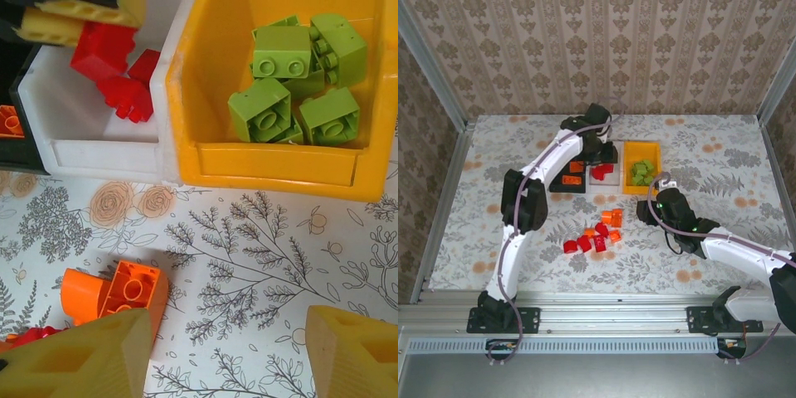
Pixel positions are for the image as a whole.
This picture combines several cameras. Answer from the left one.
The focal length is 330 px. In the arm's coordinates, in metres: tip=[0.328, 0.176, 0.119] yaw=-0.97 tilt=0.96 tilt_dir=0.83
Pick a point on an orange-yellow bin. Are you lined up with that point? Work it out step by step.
Orange-yellow bin: pixel (276, 172)
Going straight down, the gripper lands at: (284, 343)
Error right in the picture ≈ 0.010 m (measured parallel to the ground, though from here the point appears left of the landing spot)
Error up in the picture ≈ 0.087 m
Picture right, in the arm's axes = (cos(yaw), sin(yaw)) = (cos(-0.97), sin(-0.97)) = (0.565, -0.825)
Picture up, in the arm's axes = (-sin(yaw), cos(yaw)) = (0.825, 0.565)
Move = error right × picture right + error up × picture up = 0.010 × (0.565, -0.825) + 0.087 × (0.825, 0.565) = (0.077, 0.041) m
Goal = tip + move = (0.328, 0.176) + (0.077, 0.041) = (0.405, 0.217) m
Distance to move = √(0.077² + 0.041²) = 0.087 m
Lined up (within 0.02 m)? 0.087 ≥ 0.02, so no
